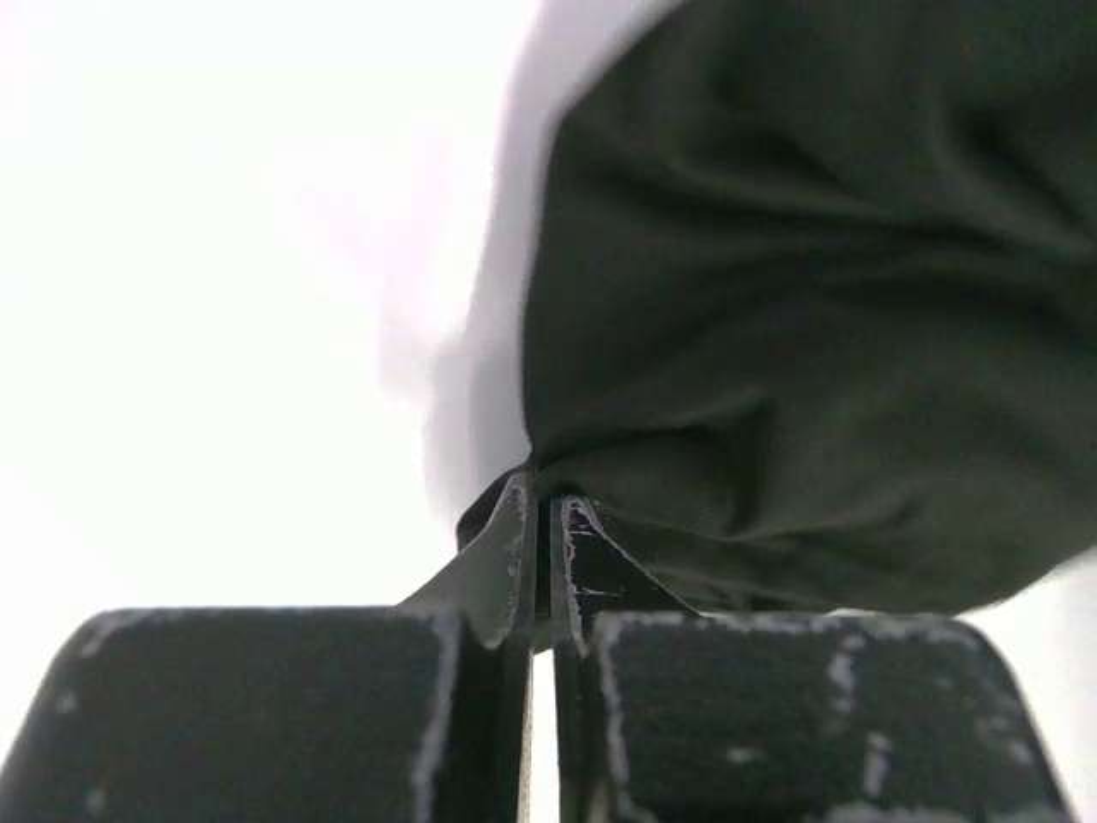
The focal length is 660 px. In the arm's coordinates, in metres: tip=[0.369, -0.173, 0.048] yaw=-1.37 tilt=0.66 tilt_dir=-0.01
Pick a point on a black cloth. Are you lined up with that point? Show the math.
Black cloth: pixel (809, 367)
Spot straight below the gripper: (523, 445)
Gap right in the image ≈ 0.072 m
Gap up in the image ≈ 0.022 m
Image right, in the arm's axes = (cos(yaw), sin(yaw)) = (cos(-1.37), sin(-1.37)) = (0.199, -0.980)
Image up, in the arm's axes = (-sin(yaw), cos(yaw)) = (0.980, 0.199)
Move = gap right × image right + gap up × image up = 0.072 × (0.199, -0.980) + 0.022 × (0.980, 0.199) = (0.036, -0.066) m
Target = tip + move = (0.369, -0.173) + (0.036, -0.066) = (0.405, -0.239) m
Distance to move = √(0.036² + (-0.066)²) = 0.075 m
Lined up (within 0.02 m)? 0.075 ≥ 0.02, so no
